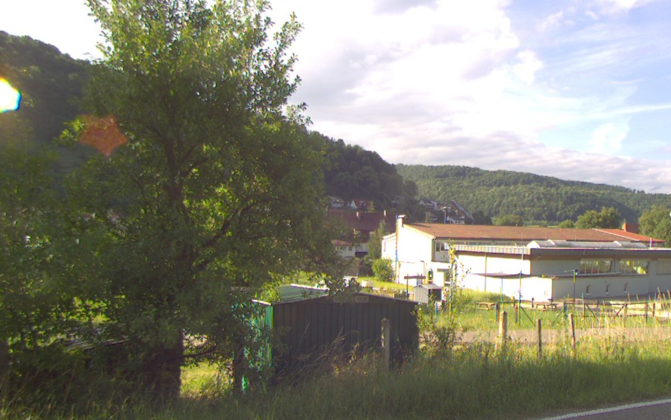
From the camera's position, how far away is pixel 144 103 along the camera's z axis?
6193 mm

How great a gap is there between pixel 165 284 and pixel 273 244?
55.9 inches

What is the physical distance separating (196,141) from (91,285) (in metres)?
1.94

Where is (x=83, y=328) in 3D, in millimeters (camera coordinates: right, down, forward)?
(-3024, 1372, 7127)

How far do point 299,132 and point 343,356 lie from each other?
10.6ft

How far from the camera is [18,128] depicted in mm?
6075

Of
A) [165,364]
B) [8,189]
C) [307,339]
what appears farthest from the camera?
[307,339]

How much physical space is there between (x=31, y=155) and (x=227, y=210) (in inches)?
92.4

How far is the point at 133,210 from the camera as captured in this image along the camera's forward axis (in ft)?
23.0

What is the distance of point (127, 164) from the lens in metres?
6.56

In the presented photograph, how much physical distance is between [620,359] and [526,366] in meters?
1.76

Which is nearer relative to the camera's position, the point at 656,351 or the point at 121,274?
the point at 121,274

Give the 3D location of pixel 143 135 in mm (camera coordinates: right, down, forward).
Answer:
(-2017, -745, 6411)

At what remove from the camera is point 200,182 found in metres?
7.03

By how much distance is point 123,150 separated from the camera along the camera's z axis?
5.83 meters

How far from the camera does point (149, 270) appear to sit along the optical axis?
5992 mm

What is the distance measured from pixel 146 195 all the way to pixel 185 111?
1259 mm

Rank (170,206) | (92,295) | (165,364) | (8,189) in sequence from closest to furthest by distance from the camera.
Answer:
(92,295) < (8,189) < (170,206) < (165,364)

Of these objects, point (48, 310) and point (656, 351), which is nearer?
point (48, 310)

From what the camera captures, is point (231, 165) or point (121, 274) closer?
point (121, 274)

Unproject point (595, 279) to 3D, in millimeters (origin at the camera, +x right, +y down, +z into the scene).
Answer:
(26434, 6713, 57389)

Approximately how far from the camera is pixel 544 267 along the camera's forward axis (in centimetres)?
5751

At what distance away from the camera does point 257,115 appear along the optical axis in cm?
614
